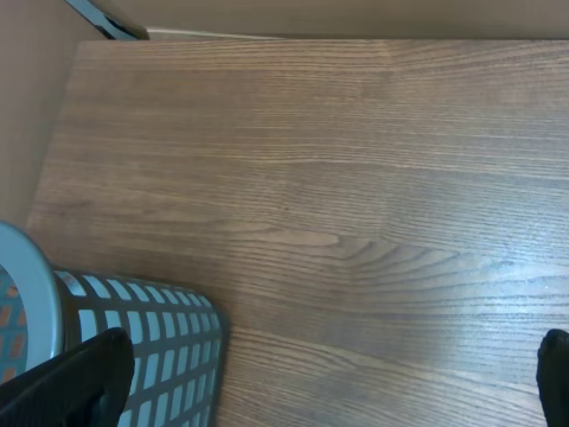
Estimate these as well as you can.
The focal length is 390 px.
1. What horizontal-and-vertical displacement aligns the gripper with the basket seen at (x=174, y=351)?
left by 13.0 centimetres, down by 17.1 centimetres
2. What advance is still needed to bring the fingertips level with the basket seen at (x=174, y=351)?
16.6 centimetres
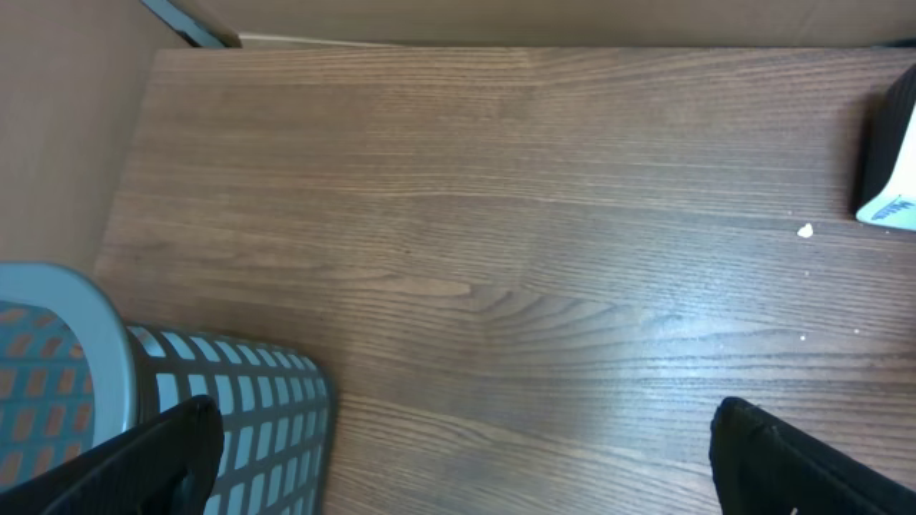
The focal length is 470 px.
3. What advance is still needed to bring the fingertips level with the tiny white crumb seen at (x=806, y=228)?
29.2 centimetres
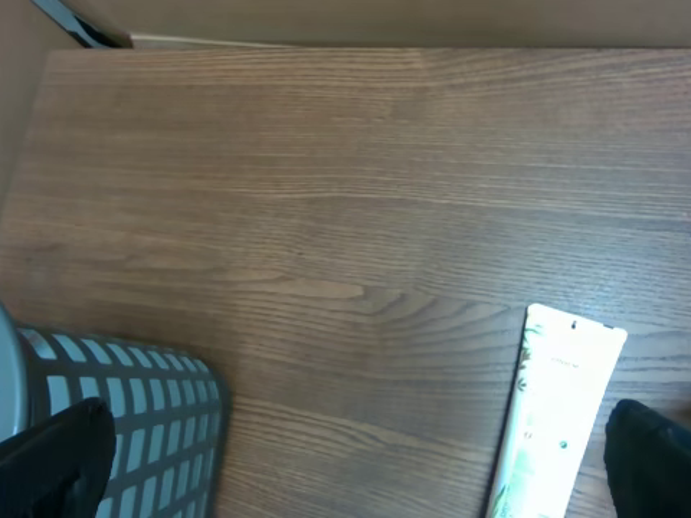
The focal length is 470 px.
4. What advance is still needed to bring the fingertips level with the tube?
20.8 centimetres
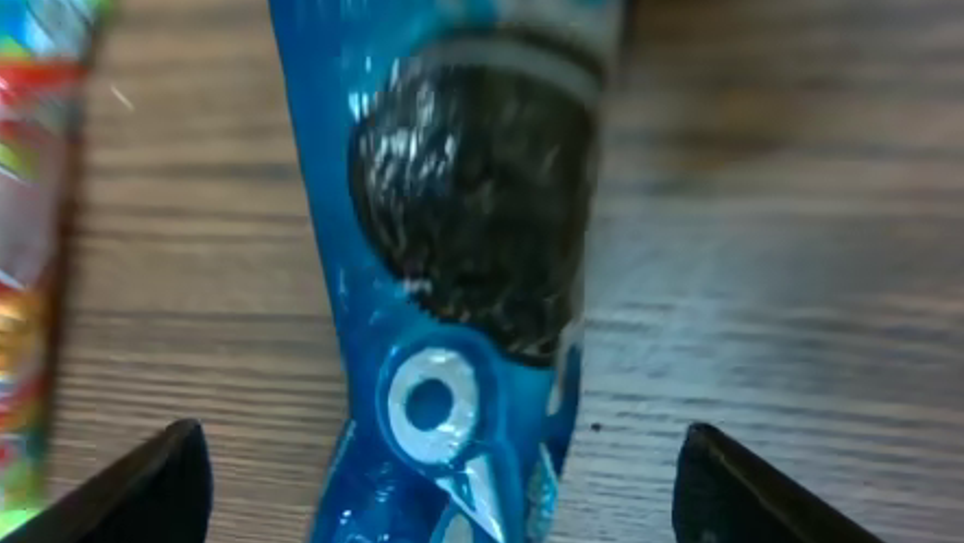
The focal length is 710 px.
5. What advance is still needed to bring the fingertips level with the blue Oreo pack?
0.6 centimetres
